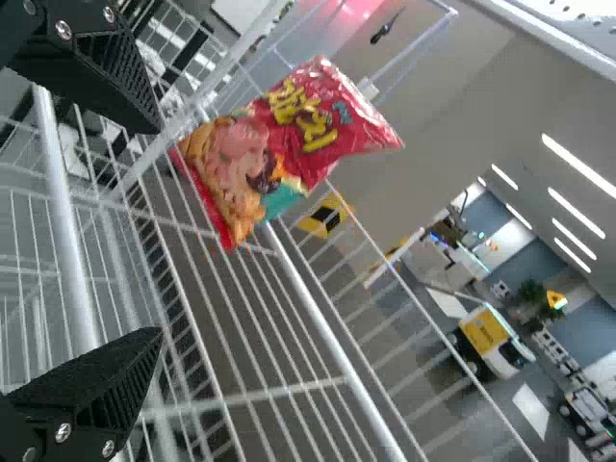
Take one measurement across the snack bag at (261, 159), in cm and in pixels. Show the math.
Physical size: about 20.7 cm
Edges: (201, 195), (364, 98)
Size in pixels = sqrt((364 - 201)^2 + (195 - 98)^2) = 190 px
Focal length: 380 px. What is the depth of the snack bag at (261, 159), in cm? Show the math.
Distance = focal length * physical size / size in pixels = 380 * 20.7 / 190 = 41.4 cm
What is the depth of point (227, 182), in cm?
39.2
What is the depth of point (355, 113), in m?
0.393
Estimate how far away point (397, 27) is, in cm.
170.7
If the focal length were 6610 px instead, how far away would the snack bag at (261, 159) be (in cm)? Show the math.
Distance = focal length * physical size / size in pixels = 6610 * 20.7 / 190 = 720.1 cm
